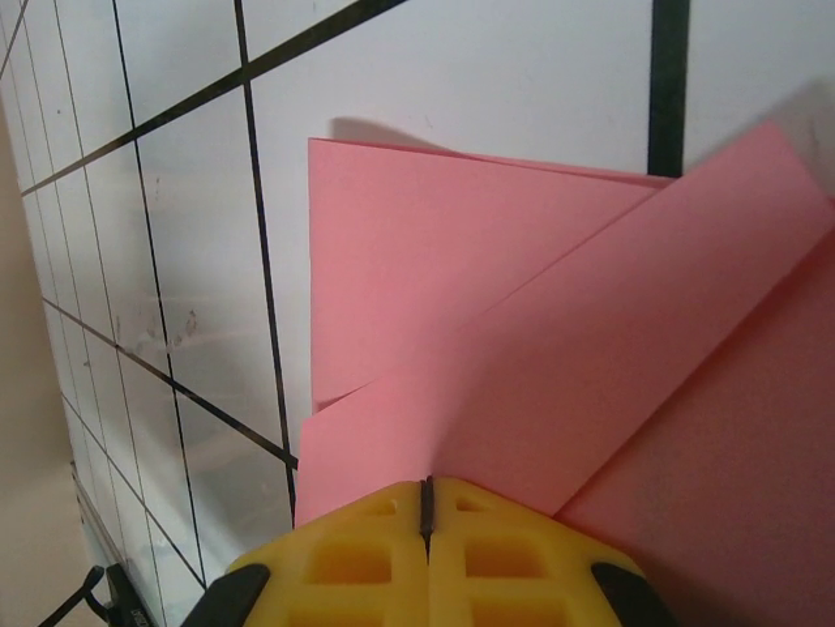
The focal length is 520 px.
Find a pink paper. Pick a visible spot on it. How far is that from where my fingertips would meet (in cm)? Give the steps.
Where the fingertips would meet: pixel (428, 509), depth ≈ 9.3 cm
Pink paper: pixel (519, 404), depth ≈ 7.6 cm
Forward = object depth - fingertip depth = 7.6 - 9.3 = -1.7 cm
Right of the fingertips ≈ 1.3 cm
Down from the fingertips ≈ -2.2 cm
Straight-line distance = √(forward² + right² + down²) = √((-1.7)² + 1.3² + (-2.2)²) = 3.1 cm
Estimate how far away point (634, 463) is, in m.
0.065
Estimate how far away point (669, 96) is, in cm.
5.5
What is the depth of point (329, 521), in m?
0.075
